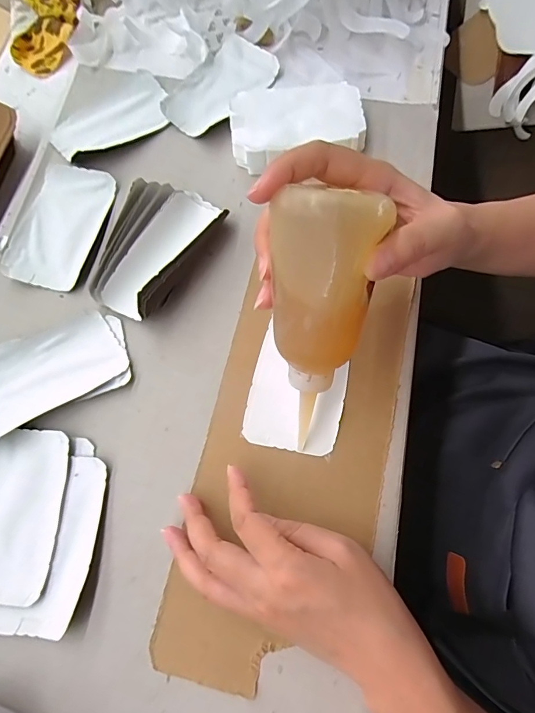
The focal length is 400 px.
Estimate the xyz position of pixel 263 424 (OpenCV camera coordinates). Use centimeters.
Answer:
(-0.2, 5.4, 30.4)

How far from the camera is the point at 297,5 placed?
414 millimetres

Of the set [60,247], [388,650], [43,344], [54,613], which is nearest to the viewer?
[388,650]

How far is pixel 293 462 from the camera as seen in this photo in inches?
11.41

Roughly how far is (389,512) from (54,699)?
0.246 meters

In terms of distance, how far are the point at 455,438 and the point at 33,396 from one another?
37.7 centimetres

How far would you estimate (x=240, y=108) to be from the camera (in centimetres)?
38.6

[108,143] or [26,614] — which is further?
[108,143]

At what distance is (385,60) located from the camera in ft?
1.382

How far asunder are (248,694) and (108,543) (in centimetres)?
13.6

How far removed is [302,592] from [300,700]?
9.2 centimetres

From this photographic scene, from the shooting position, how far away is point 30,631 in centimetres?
26.0

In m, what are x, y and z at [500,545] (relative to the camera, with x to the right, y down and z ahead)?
(0.185, 0.152, 0.293)

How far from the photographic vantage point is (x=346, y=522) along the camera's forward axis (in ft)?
0.888

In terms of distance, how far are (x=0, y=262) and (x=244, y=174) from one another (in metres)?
0.225

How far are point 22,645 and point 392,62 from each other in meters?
0.581

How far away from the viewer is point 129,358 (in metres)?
0.332

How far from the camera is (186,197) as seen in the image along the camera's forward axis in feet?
1.229

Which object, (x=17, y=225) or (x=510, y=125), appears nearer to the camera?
(x=17, y=225)

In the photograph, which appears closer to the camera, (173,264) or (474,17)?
(173,264)

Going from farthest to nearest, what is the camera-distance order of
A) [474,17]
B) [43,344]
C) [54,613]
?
[474,17] → [43,344] → [54,613]

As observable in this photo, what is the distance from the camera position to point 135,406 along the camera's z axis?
1.043 ft

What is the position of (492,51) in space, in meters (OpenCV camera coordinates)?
(0.269, -0.356, 0.495)
